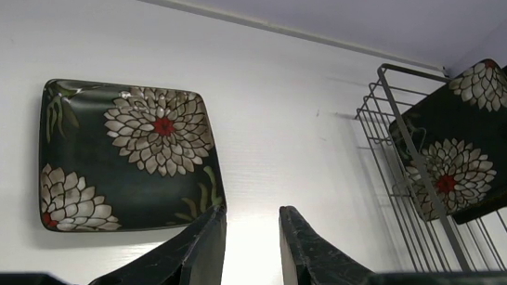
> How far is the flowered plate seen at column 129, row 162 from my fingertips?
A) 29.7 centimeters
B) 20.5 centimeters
A
